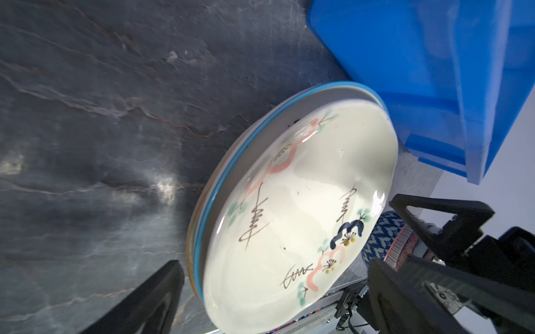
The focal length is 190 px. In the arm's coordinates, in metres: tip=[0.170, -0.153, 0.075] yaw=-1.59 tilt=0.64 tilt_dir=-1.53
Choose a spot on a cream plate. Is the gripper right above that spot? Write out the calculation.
Cream plate: pixel (305, 203)
Where the gripper would land: (238, 233)
Offset right in the image ~ 0.064 m
Offset up in the image ~ -0.008 m (measured parallel to the ground, though from here the point appears above the landing spot)
Image right, in the arm's axes = (cos(yaw), sin(yaw)) = (cos(-1.59), sin(-1.59)) = (-0.019, -1.000)
Image up, in the arm's axes = (-sin(yaw), cos(yaw)) = (1.000, -0.019)
Move = offset right * image right + offset up * image up = 0.064 * (-0.019, -1.000) + (-0.008) * (1.000, -0.019) = (-0.009, -0.064) m
New position = tip + move = (0.170, -0.153) + (-0.009, -0.064) = (0.161, -0.217) m
Length of the move = sqrt((-0.009)**2 + (-0.064)**2) = 0.065 m
Lined up (within 0.02 m)? 0.065 >= 0.02, so no
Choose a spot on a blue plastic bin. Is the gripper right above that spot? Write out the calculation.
Blue plastic bin: pixel (444, 56)
Where the gripper would land: (238, 233)
Offset right in the image ~ 0.103 m
Offset up in the image ~ 0.093 m
Image right, in the arm's axes = (cos(yaw), sin(yaw)) = (cos(-1.59), sin(-1.59)) = (-0.019, -1.000)
Image up, in the arm's axes = (-sin(yaw), cos(yaw)) = (1.000, -0.019)
Move = offset right * image right + offset up * image up = 0.103 * (-0.019, -1.000) + 0.093 * (1.000, -0.019) = (0.091, -0.105) m
New position = tip + move = (0.170, -0.153) + (0.091, -0.105) = (0.261, -0.258) m
Length of the move = sqrt(0.091**2 + (-0.105)**2) = 0.139 m
Lined up (within 0.02 m)? 0.139 >= 0.02, so no
